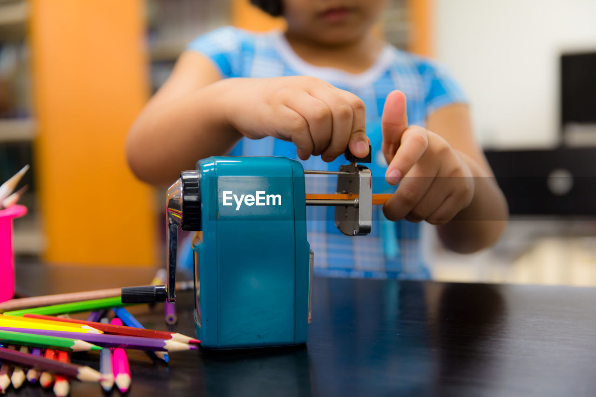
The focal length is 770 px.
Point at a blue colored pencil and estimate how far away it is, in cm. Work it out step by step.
Pixel: (136, 324)
Edge pixels: (117, 307), (168, 360)
Size in the image = √((168 − 117)² + (360 − 307)²) = 74 px
Physical size ≈ 4.7 cm
Distance from the camera = focal length × physical size ÷ size in the image = 770 × 4.7 ÷ 74 = 48.9 cm
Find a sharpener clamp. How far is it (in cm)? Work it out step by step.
Pixel: (351, 185)
Edge pixels: (348, 150), (353, 234)
Size in the image = √((353 − 348)² + (234 − 150)²) = 84 px
Physical size ≈ 5.0 cm
Distance from the camera = focal length × physical size ÷ size in the image = 770 × 5.0 ÷ 84 = 45.8 cm
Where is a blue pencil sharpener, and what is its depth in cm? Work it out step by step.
Pixel: (254, 245)
Edge pixels: (210, 347), (294, 161)
Size in the image = √((294 − 210)² + (347 − 161)²) = 204 px
Physical size ≈ 11.5 cm
Distance from the camera = focal length × physical size ÷ size in the image = 770 × 11.5 ÷ 204 = 43.4 cm
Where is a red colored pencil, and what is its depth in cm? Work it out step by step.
Pixel: (124, 329)
Edge pixels: (25, 315), (200, 341)
Size in the image = √((200 − 25)² + (341 − 315)²) = 177 px
Physical size ≈ 9.9 cm
Distance from the camera = focal length × physical size ÷ size in the image = 770 × 9.9 ÷ 177 = 43.1 cm
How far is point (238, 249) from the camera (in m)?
0.43
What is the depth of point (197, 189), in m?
0.42
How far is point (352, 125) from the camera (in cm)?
45.8
